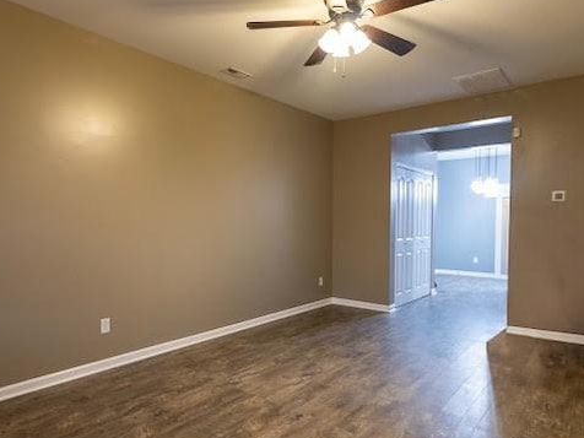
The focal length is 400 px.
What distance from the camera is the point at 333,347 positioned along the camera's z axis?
13.1 ft

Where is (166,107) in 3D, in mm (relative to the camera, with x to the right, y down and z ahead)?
(-1186, -1043, 3733)

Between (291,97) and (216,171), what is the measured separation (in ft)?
4.62

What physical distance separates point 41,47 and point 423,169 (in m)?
5.46

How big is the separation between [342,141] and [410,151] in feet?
3.35

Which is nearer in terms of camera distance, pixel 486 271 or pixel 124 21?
pixel 124 21

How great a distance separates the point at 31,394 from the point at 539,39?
479 cm

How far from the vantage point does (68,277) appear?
9.76 ft

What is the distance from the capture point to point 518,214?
186 inches

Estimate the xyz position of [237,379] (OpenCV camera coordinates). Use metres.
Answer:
(-0.44, 1.28, 3.10)

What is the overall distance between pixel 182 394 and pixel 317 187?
3.63 m

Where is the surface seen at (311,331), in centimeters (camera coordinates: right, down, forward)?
(21, 128, 454)

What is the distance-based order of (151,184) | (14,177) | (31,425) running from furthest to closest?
(151,184) → (14,177) → (31,425)

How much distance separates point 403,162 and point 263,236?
2.45m

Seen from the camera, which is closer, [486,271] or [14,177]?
[14,177]

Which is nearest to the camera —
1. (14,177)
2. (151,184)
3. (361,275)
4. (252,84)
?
(14,177)

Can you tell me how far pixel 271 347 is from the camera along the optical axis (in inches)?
155

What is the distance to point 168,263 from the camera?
3.73 meters

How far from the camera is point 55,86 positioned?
293 cm

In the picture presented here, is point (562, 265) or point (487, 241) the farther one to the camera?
point (487, 241)

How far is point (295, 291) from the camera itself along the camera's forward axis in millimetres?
5375

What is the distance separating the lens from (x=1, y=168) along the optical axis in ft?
8.59

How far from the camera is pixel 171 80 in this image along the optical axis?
378cm
